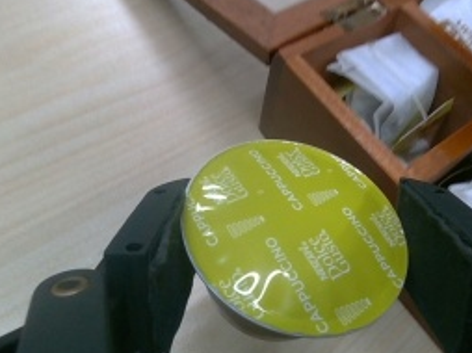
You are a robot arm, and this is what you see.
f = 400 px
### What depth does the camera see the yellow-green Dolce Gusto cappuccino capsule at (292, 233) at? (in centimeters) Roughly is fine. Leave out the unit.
9

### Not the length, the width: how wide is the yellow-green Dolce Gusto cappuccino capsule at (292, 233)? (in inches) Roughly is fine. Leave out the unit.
2

